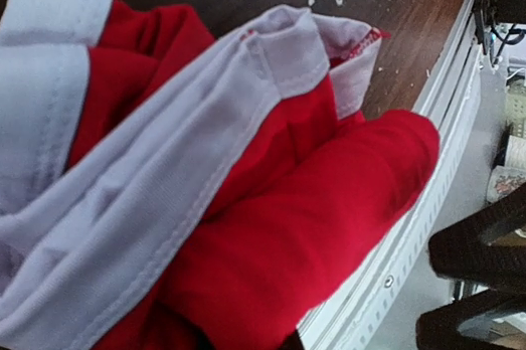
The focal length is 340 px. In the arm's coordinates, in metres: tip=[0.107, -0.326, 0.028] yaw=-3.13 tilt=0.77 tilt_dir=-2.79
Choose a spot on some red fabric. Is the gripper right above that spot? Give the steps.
Red fabric: at (320, 186)
Spot straight below the gripper: (207, 289)
Offset right in the image ≈ 0.014 m
Offset up in the image ≈ 0.043 m
Image right, in the arm's axes = (cos(yaw), sin(yaw)) = (cos(-3.13), sin(-3.13)) = (-1.000, -0.012)
Image up, in the arm's axes = (-sin(yaw), cos(yaw)) = (0.012, -1.000)
Move = offset right · image right + offset up · image up = 0.014 · (-1.000, -0.012) + 0.043 · (0.012, -1.000) = (-0.013, -0.043) m
Target = tip + move = (0.107, -0.326) + (-0.013, -0.043) = (0.094, -0.369) m
Length of the move = √((-0.013)² + (-0.043)²) = 0.045 m
Lined up (within 0.02 m)? 0.045 ≥ 0.02, so no
